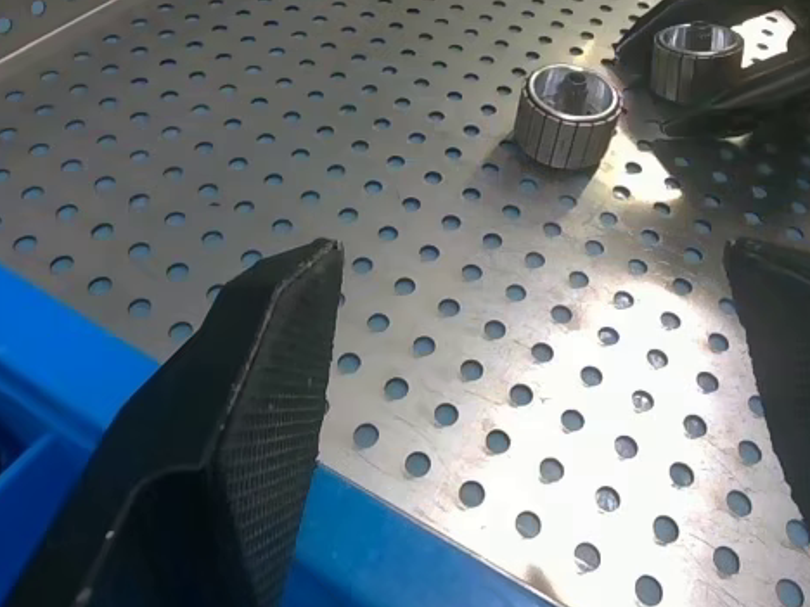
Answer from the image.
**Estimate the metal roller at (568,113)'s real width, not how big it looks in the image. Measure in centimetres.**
3.3

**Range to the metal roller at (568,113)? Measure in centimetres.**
24.1

